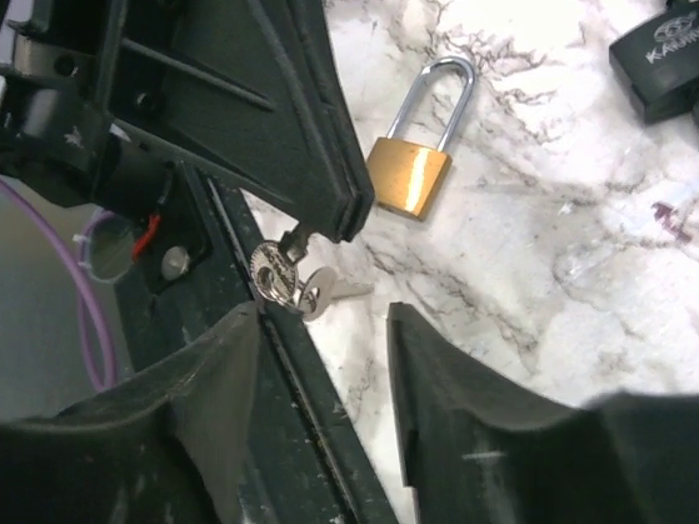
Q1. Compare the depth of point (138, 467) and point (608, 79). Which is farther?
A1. point (608, 79)

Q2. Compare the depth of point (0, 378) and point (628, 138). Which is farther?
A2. point (0, 378)

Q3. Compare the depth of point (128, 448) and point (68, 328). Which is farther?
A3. point (68, 328)

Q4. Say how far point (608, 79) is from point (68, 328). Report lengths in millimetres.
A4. ~491 millimeters

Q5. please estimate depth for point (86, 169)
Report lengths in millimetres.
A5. ~355 millimeters

